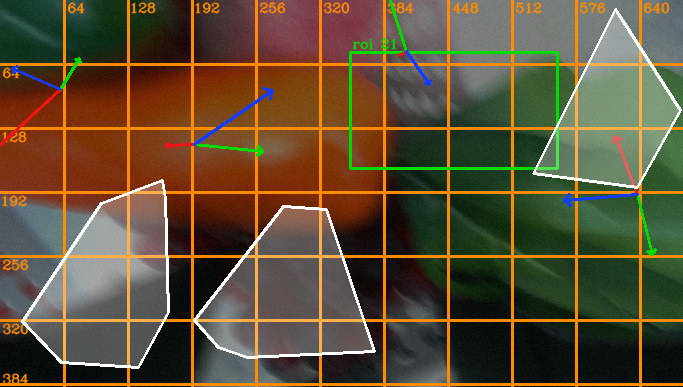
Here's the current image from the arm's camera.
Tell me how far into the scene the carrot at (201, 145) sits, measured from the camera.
~7.9 centimetres
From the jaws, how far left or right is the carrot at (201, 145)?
2.6 centimetres left
